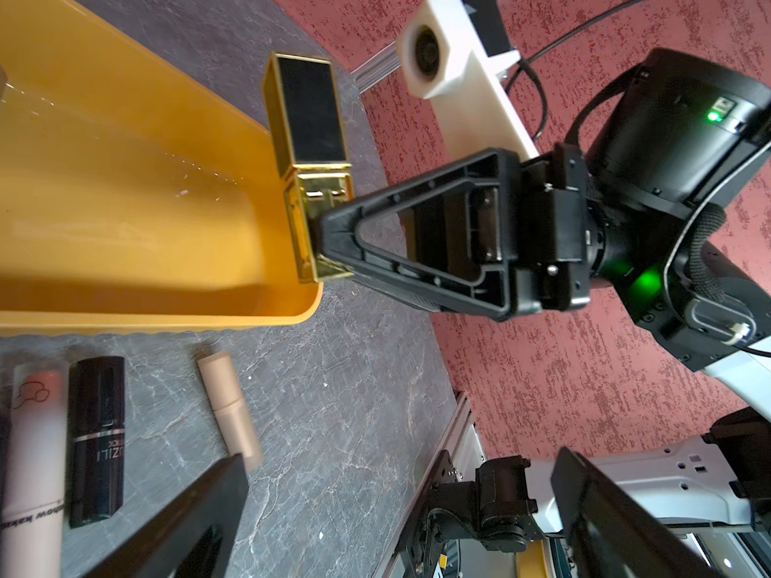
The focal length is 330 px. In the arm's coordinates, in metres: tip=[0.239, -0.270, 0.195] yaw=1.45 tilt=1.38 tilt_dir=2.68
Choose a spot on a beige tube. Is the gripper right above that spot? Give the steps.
Beige tube: pixel (218, 374)
Spot straight below the gripper: (96, 517)
Gap right in the image ≈ 0.031 m
Gap up in the image ≈ 0.084 m
Image right, in the arm's axes = (cos(yaw), sin(yaw)) = (cos(1.45), sin(1.45)) = (0.121, 0.993)
Image up, in the arm's axes = (-sin(yaw), cos(yaw)) = (-0.993, 0.121)
Move = gap right × image right + gap up × image up = 0.031 × (0.121, 0.993) + 0.084 × (-0.993, 0.121) = (-0.080, 0.041) m
Target = tip + move = (0.239, -0.270) + (-0.080, 0.041) = (0.159, -0.229) m
Distance to move = √((-0.080)² + 0.041²) = 0.090 m
Lined up (within 0.02 m)? 0.090 ≥ 0.02, so no
